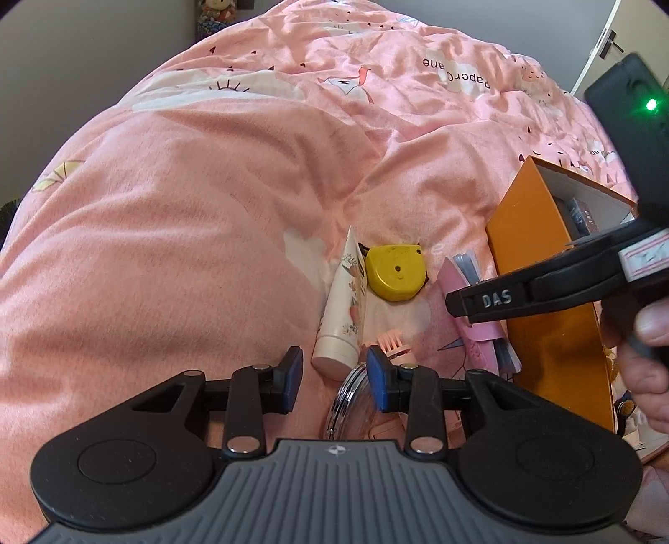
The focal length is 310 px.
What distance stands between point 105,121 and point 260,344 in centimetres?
24.9

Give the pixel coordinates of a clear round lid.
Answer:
[353, 401]

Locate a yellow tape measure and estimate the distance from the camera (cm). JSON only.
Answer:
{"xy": [395, 272], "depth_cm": 26.0}

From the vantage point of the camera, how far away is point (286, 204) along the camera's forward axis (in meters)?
0.22

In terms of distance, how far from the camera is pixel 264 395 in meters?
0.09

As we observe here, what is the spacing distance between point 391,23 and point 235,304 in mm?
1038

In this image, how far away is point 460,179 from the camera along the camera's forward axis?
314mm

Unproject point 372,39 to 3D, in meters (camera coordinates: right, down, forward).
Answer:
(0.072, -0.478, 0.486)

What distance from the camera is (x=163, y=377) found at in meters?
0.10

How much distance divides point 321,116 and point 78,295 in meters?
0.27

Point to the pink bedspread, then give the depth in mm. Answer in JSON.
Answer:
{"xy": [188, 209], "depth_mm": 139}

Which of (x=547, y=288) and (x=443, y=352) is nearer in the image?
(x=547, y=288)

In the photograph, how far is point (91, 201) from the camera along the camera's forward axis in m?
0.12

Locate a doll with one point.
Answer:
(215, 13)

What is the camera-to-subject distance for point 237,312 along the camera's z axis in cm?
13.3

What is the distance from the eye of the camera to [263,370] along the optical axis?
0.10 m

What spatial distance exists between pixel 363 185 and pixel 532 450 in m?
0.29

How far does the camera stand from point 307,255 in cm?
23.7

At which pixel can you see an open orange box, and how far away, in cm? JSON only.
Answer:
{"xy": [557, 355], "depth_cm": 18.6}

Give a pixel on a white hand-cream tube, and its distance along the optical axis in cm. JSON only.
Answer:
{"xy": [342, 305], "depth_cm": 20.8}

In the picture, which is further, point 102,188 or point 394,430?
point 394,430

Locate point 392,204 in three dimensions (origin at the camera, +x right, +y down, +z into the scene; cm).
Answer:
(5.5, -7.2, 29.5)

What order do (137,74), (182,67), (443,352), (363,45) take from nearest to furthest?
(443,352) → (182,67) → (363,45) → (137,74)
